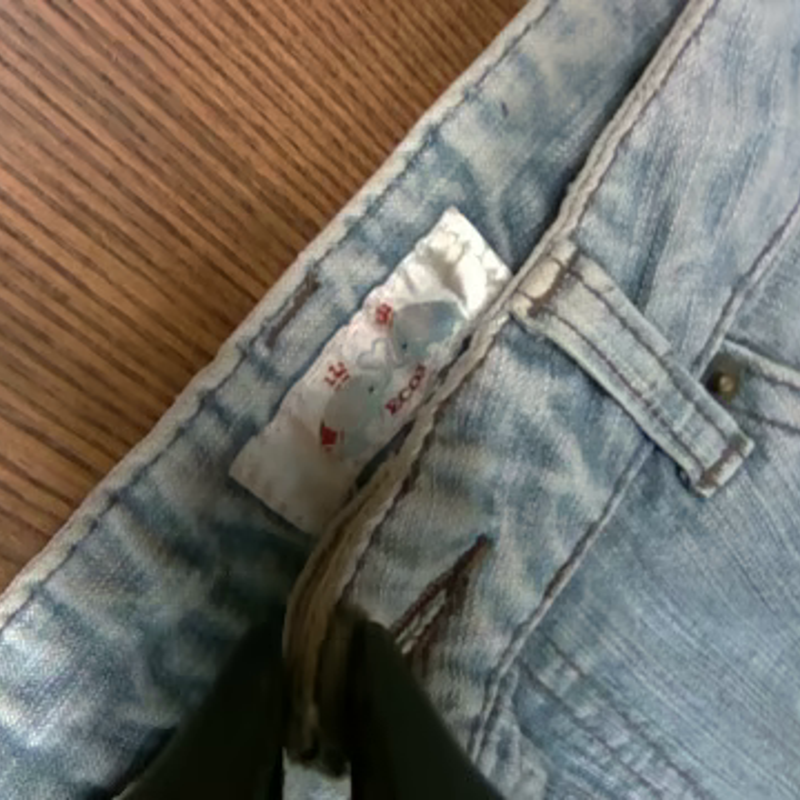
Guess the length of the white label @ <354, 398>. 0.055 m
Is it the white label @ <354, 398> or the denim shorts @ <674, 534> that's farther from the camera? the denim shorts
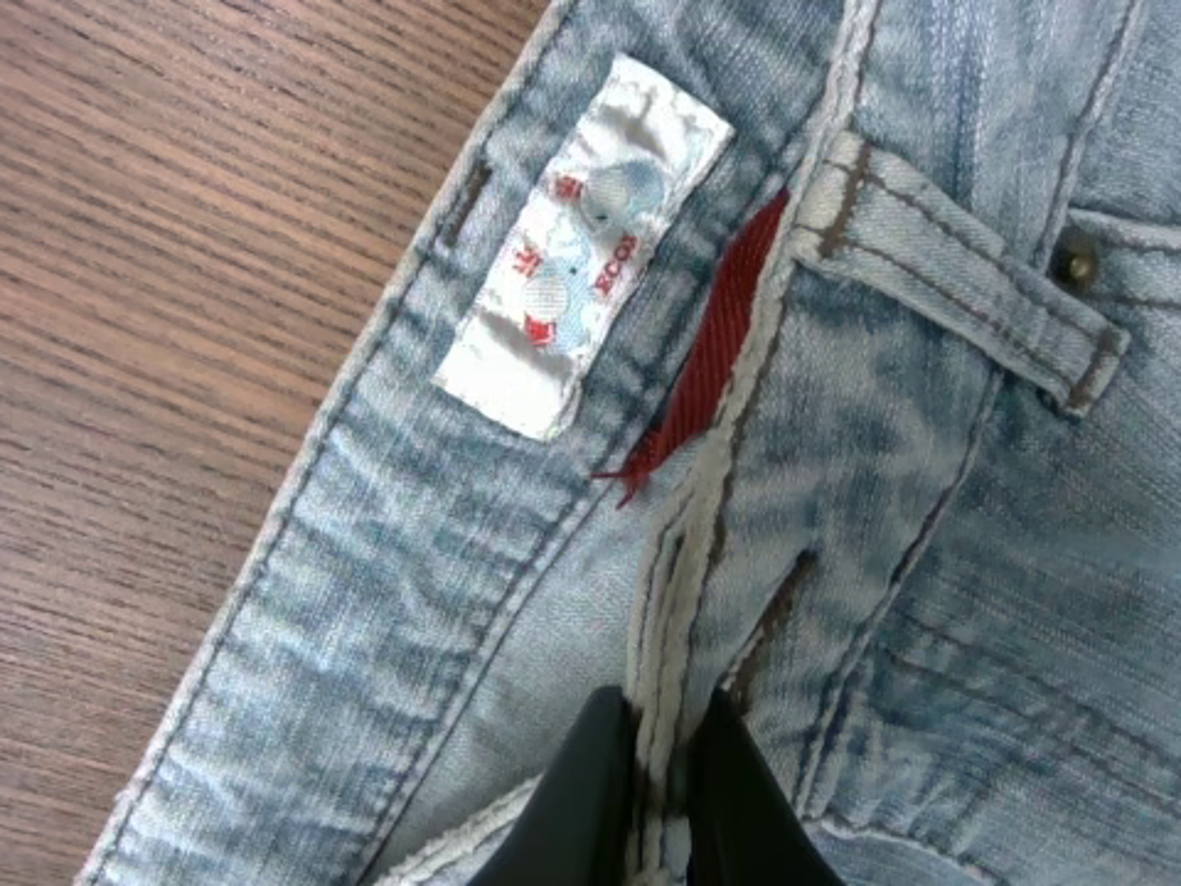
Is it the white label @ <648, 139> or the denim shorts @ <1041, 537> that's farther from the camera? the denim shorts
